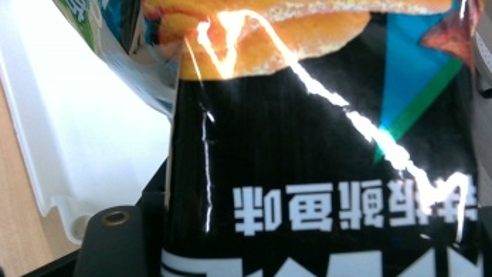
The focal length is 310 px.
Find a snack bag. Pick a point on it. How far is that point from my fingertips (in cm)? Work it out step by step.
Where the fingertips would meet: pixel (287, 162), depth ≈ 11.2 cm
Snack bag: pixel (321, 201), depth ≈ 5.9 cm
Ahead = object depth - fingertip depth = 5.9 - 11.2 = -5.3 cm
Right of the fingertips ≈ 0.2 cm
Down from the fingertips ≈ 0.4 cm
Total distance = √(ahead² + right² + down²) = √((-5.3)² + 0.2² + 0.4²) = 5.3 cm
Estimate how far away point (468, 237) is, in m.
0.061
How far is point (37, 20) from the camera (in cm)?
29.3
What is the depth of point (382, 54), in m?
0.060
